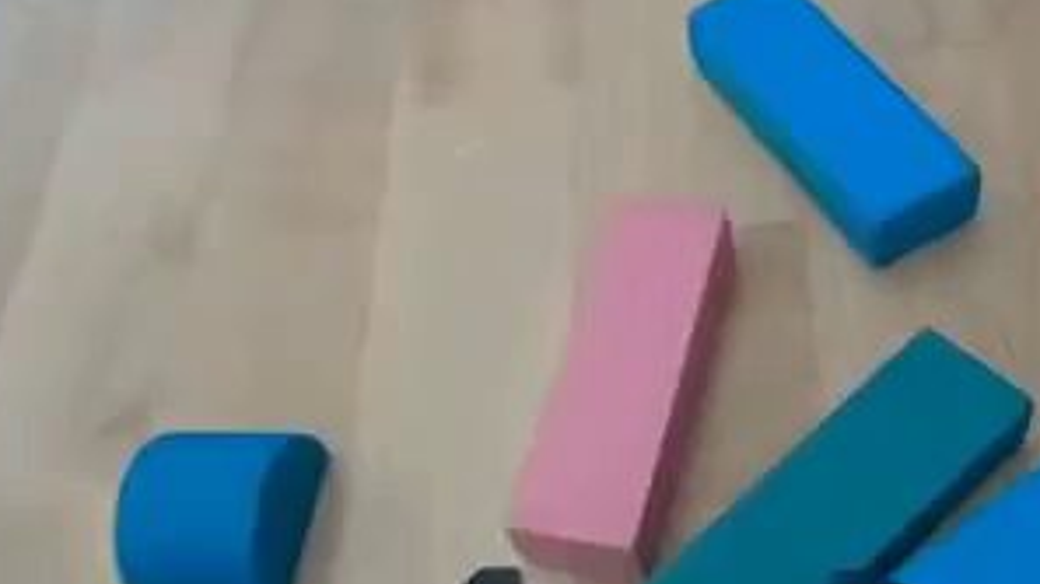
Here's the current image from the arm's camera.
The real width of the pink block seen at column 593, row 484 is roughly 2.5 centimetres.
